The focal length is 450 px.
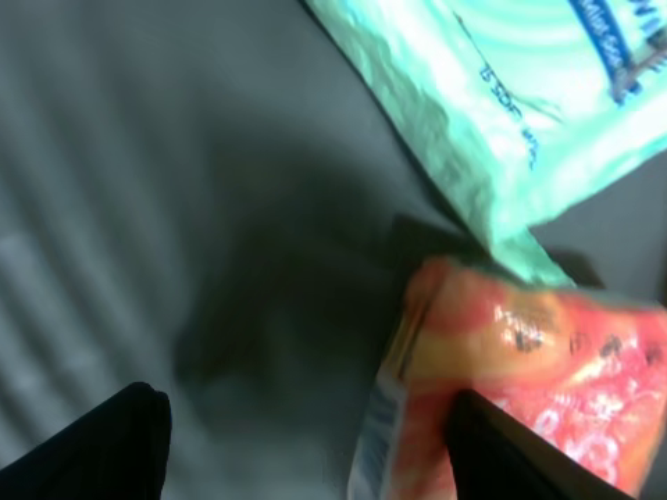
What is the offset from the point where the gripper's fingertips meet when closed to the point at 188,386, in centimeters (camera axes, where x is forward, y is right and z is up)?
(1.1, -2.8, 0.1)

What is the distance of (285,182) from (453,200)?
3.6cm

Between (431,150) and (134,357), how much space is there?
0.263 feet

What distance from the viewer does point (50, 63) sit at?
8.4cm

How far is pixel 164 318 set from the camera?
0.330 feet

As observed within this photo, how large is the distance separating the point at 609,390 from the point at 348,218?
6.2 cm

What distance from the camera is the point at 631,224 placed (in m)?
0.110

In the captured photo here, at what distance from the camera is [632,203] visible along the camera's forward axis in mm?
109

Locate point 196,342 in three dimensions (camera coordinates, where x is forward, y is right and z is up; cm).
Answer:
(10.3, -3.2, -2.2)

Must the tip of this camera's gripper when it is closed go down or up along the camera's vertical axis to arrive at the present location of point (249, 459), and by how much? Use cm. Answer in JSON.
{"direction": "down", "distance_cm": 1.9}

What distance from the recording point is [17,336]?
0.316 ft

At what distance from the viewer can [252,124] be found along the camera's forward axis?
9.4 centimetres

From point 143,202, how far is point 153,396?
42 millimetres

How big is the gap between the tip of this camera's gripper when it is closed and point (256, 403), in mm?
19

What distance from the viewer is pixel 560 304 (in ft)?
0.286

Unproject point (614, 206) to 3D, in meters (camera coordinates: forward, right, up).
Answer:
(0.109, 0.065, 0.010)

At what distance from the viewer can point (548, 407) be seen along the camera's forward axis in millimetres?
88

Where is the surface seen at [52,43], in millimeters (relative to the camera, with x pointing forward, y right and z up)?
(83, -55, 40)

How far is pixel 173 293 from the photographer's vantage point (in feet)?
0.327

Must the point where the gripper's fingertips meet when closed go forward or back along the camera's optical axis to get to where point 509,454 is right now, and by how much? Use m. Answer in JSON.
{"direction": "back", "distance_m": 0.023}

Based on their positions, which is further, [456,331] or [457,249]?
[457,249]

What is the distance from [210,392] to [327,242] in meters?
0.046

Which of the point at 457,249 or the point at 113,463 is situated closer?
the point at 113,463

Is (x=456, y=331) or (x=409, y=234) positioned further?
(x=409, y=234)

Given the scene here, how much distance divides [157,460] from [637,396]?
0.326 feet
